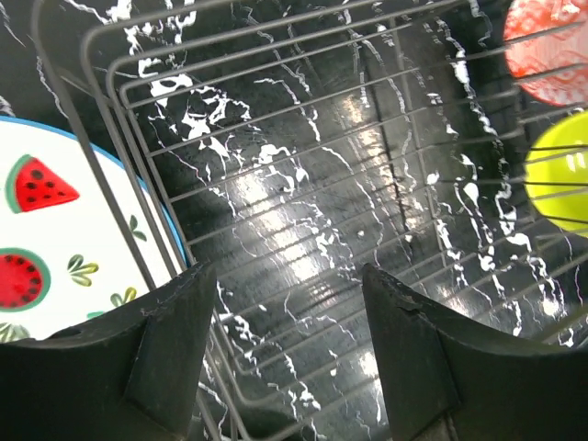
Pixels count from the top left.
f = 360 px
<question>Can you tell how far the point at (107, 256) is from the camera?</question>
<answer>23.3 cm</answer>
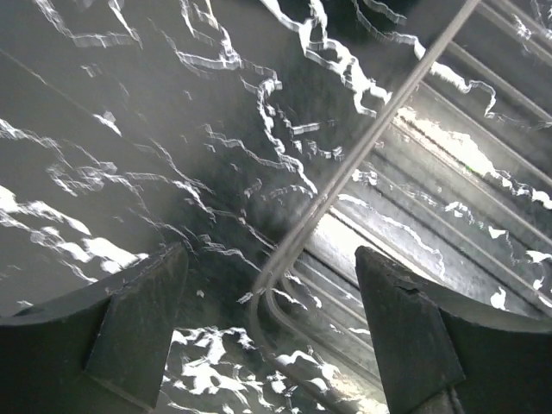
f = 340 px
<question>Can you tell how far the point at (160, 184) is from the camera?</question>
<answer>21.6 cm</answer>
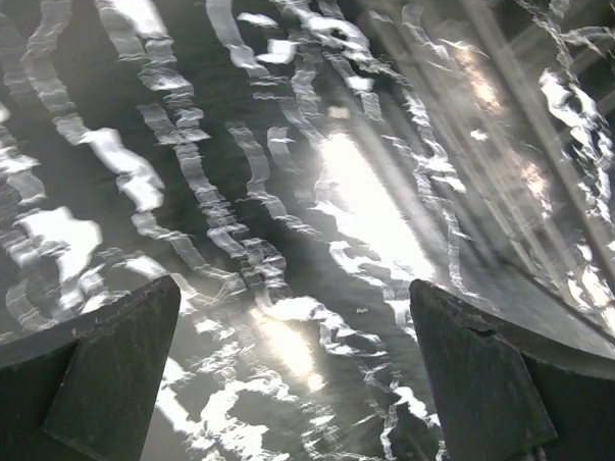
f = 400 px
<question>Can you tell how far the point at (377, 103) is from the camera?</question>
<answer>23.7 cm</answer>
